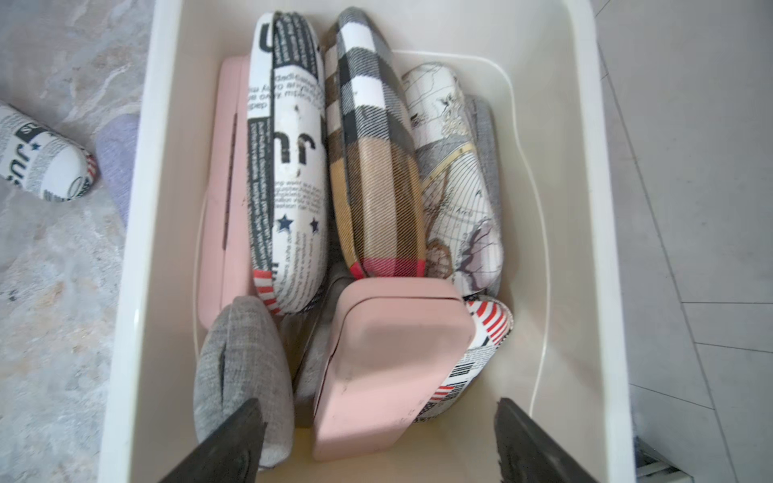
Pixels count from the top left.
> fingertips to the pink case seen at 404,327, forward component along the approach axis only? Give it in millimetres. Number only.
37
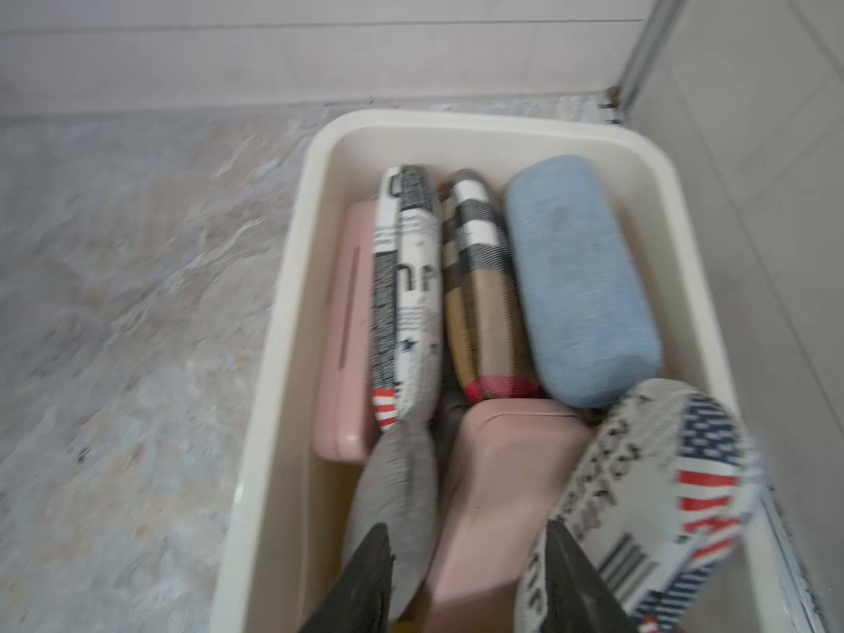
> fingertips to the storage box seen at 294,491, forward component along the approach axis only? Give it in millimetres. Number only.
70
